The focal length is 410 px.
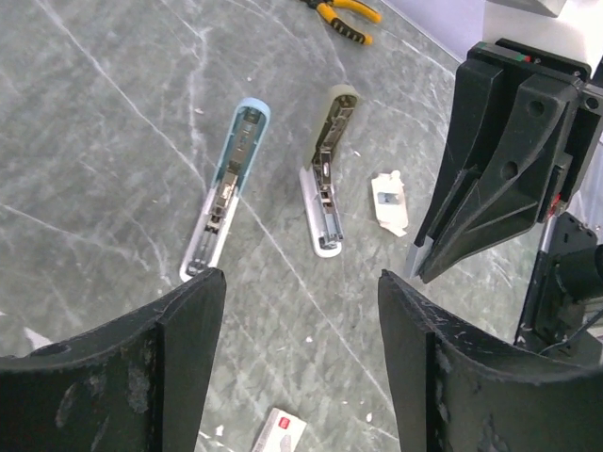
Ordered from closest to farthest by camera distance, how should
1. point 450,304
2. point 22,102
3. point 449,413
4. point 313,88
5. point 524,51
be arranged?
point 449,413 < point 524,51 < point 22,102 < point 450,304 < point 313,88

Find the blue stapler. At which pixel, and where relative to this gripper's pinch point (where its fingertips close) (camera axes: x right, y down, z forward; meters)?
(221, 193), offset (-0.073, -0.048, 0.230)

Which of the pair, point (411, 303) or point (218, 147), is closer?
point (411, 303)

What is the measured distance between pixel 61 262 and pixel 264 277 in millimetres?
177

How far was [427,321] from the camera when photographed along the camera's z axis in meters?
0.093

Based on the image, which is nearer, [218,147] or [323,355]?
[323,355]

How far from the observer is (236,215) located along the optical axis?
417mm

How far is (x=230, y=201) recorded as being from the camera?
1.259 feet

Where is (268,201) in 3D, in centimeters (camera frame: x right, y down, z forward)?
(-3.4, -2.5, 43.3)

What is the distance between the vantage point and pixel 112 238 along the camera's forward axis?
0.371 m

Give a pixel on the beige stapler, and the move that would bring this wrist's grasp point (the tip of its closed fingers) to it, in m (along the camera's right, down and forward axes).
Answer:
[325, 184], offset (0.026, -0.062, 0.271)

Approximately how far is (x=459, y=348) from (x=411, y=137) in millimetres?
488

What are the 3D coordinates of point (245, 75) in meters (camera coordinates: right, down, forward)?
(-0.065, -0.175, 0.477)

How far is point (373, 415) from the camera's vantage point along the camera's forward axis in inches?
15.39

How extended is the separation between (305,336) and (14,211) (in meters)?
0.280

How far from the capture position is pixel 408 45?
59.0 cm

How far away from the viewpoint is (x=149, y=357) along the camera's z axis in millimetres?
82

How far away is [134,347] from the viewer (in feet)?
0.260

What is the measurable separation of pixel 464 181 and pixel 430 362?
0.550 ft
